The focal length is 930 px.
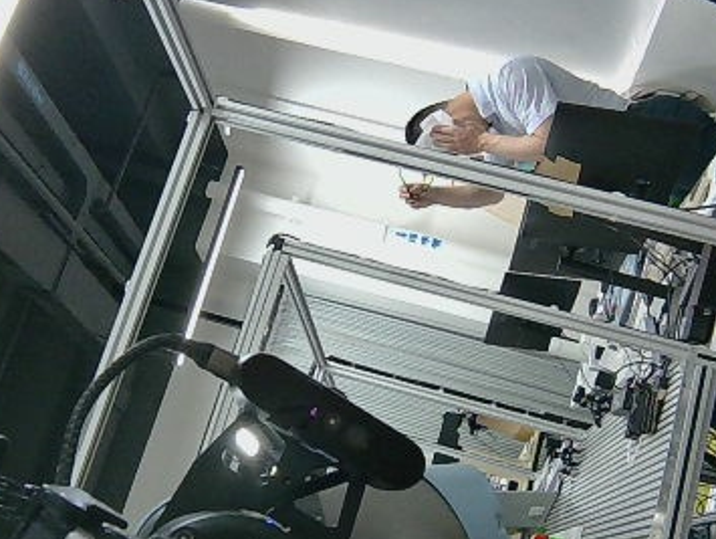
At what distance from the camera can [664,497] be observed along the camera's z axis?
1.79 metres

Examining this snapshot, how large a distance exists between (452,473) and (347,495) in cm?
17.9

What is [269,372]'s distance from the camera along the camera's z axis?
38.6 centimetres

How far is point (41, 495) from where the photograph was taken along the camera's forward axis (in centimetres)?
33.1

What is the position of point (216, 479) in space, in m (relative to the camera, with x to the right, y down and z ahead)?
(-0.062, 0.092, 0.404)

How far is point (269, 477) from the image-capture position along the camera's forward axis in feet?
1.32

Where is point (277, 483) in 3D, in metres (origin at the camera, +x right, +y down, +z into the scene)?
(-0.035, 0.093, 0.400)

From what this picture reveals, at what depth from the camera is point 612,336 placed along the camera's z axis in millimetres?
2020

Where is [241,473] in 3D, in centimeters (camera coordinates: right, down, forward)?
(-5.1, 8.9, 40.4)

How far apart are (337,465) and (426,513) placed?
0.444ft

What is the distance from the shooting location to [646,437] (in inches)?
82.61

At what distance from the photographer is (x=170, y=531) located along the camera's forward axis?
1.192 feet

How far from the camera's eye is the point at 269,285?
218.0cm

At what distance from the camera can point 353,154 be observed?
4.899 ft
